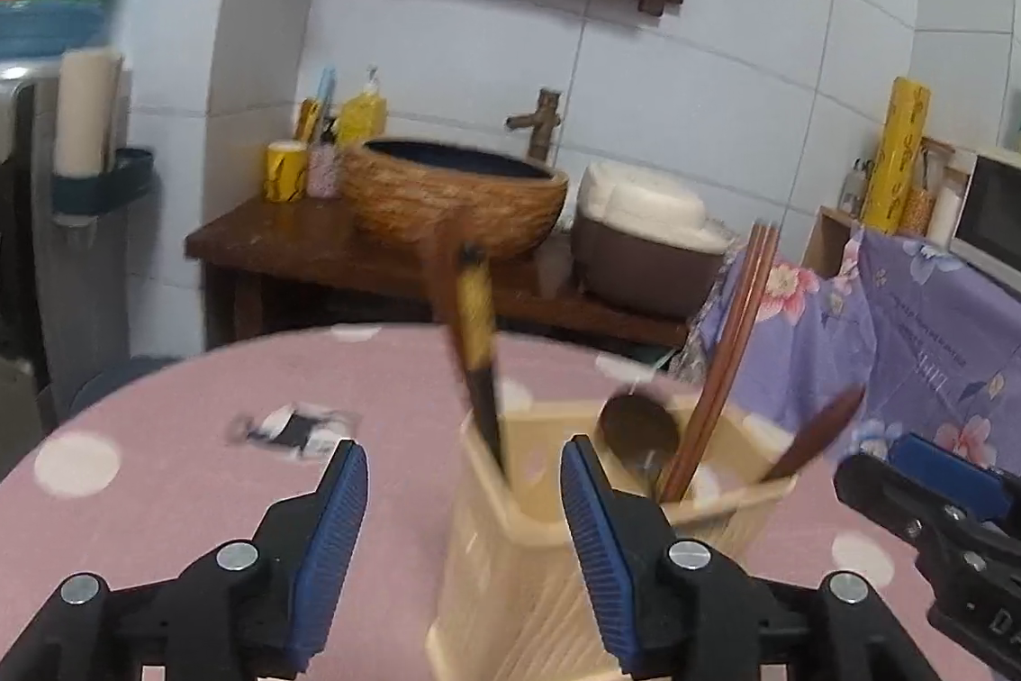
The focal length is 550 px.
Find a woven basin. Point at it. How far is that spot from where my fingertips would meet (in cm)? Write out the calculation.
Where the fingertips would meet: at (463, 454), depth ~ 13.1 cm
Woven basin: at (400, 186), depth ~ 77.5 cm
Ahead = object depth - fingertip depth = 77.5 - 13.1 = 64.4 cm
Right of the fingertips ~ -9.2 cm
Down from the fingertips ~ -21.1 cm
Straight-line distance = sqrt(ahead**2 + right**2 + down**2) = sqrt(64.4**2 + (-9.2)**2 + (-21.1)**2) = 68.4 cm
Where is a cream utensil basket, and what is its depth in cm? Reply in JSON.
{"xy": [515, 638], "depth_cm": 19.7}
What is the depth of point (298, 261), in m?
0.777
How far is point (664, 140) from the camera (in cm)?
112.6
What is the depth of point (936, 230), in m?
0.835
